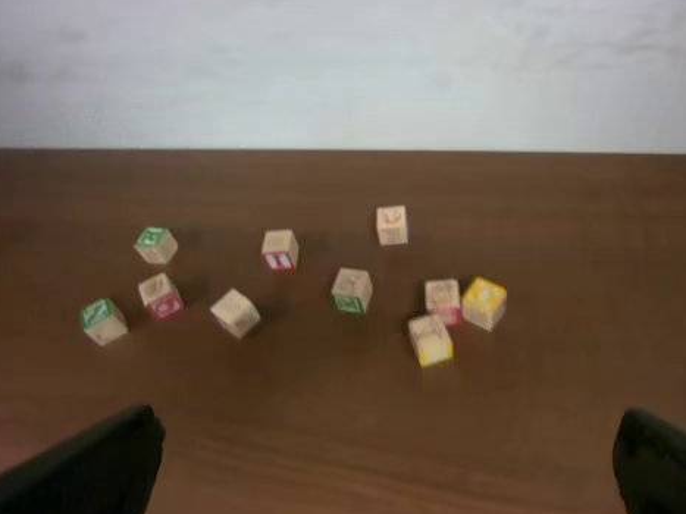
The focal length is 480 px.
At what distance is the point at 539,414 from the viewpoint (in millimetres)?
376

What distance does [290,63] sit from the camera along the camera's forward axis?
22.65 inches

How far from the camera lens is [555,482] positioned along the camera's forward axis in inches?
13.48

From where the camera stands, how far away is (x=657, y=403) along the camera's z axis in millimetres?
362

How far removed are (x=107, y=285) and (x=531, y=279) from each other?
0.468 m

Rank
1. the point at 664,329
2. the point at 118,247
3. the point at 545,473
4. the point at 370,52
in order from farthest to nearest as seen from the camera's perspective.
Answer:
the point at 118,247 > the point at 370,52 > the point at 664,329 > the point at 545,473

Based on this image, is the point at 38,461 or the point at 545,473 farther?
the point at 545,473

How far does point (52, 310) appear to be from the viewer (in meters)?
0.559

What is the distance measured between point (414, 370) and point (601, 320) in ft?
0.585

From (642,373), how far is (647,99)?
0.310 metres

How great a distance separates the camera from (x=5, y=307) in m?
0.577

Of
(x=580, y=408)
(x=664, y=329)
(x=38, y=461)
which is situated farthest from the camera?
(x=664, y=329)

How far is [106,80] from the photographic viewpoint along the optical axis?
662 millimetres

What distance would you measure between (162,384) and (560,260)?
1.347 feet

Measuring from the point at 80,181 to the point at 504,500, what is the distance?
68.7 cm

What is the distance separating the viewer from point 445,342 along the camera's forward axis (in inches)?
15.90

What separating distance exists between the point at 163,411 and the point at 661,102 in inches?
23.81

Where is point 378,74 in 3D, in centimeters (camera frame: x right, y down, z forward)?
(4.3, -21.5, 55.7)

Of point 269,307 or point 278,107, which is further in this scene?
point 278,107

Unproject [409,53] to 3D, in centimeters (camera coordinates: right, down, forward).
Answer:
(7.5, -22.8, 52.8)

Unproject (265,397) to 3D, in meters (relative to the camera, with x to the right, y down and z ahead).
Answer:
(-0.069, 0.126, 0.437)

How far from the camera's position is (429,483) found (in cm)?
36.1

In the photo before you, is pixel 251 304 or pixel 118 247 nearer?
pixel 251 304
